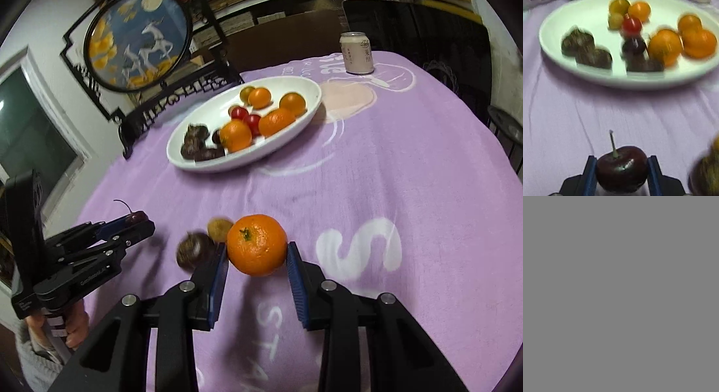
the point at [545, 119] to the deep maroon cherry located at [621, 169] dist: 11.3 cm.
distance camera to the deep maroon cherry located at [621, 169]: 10.2 cm.
Euclidean the point at [658, 170]–the point at [701, 26]: 24.6 cm.
far object the point at [701, 26] vs the point at [543, 37]: The point at [701, 26].
nearer item, the point at [585, 44] vs the point at [658, 170]: The point at [658, 170].
foreground pick, the point at [564, 66] vs the point at [543, 192]: The point at [543, 192].
straight-line distance the point at [585, 44] to the point at [543, 192]: 16.3 cm.
